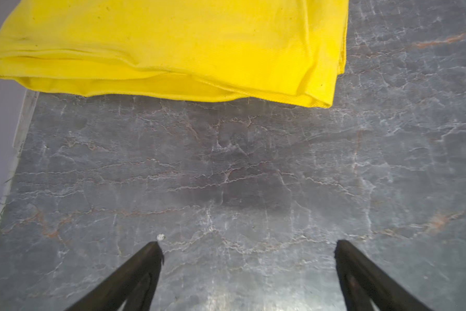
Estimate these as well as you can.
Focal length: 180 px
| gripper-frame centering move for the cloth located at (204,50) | Left by 3.4cm, then up by 9.4cm. |
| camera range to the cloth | 15.2cm. |
